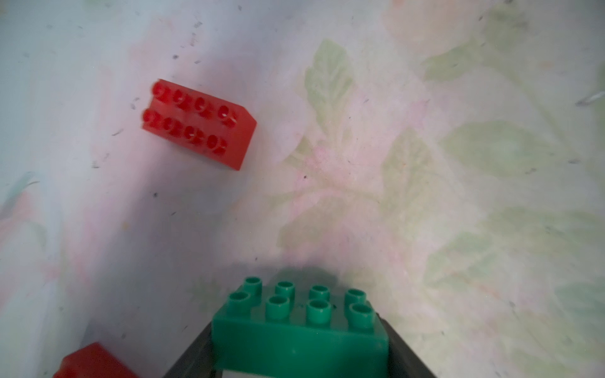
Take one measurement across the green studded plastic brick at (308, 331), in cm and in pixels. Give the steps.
Physical span ≈ 6.2 cm
Opposite edges: (212, 321), (388, 341)
Span in the image = √((388 − 212)² + (341 − 321)²) = 177 px
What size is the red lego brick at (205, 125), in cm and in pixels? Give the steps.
Physical span ≈ 6.4 cm
Opposite edges: (149, 104), (249, 142)
Span in the image = √((249 − 149)² + (142 − 104)²) = 107 px
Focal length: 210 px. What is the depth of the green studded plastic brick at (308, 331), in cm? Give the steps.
Depth = focal length × physical span ÷ span in the image = 210 × 6.2 ÷ 177 = 7.4 cm
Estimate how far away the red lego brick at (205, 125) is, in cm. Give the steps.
Depth = focal length × physical span ÷ span in the image = 210 × 6.4 ÷ 107 = 12.6 cm
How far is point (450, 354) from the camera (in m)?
0.10
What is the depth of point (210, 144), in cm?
12.0
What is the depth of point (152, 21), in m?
0.16
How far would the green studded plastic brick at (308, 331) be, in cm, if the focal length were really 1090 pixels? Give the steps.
Depth = focal length × physical span ÷ span in the image = 1090 × 6.2 ÷ 177 = 38.2 cm
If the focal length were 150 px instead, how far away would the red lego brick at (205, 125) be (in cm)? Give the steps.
Depth = focal length × physical span ÷ span in the image = 150 × 6.4 ÷ 107 = 9.0 cm
